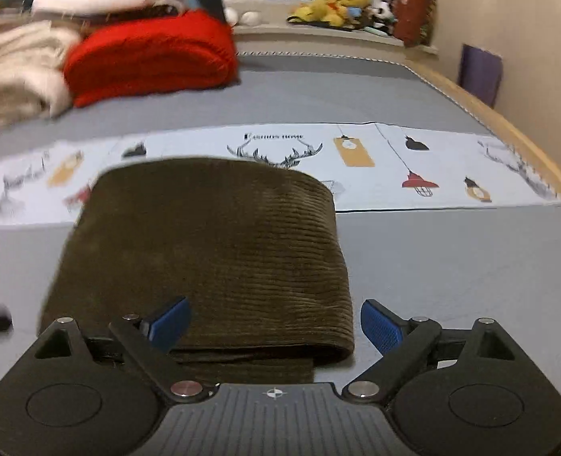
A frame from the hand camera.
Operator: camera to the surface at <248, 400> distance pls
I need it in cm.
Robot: 5.4 cm
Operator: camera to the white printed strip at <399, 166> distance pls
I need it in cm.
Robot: 53.8 cm
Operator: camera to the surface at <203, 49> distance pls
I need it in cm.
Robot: 75.2 cm
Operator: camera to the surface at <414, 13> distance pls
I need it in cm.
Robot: 107.5 cm
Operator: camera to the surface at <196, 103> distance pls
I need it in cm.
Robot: 76.9 cm
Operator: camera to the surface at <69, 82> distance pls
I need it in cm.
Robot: 73.6 cm
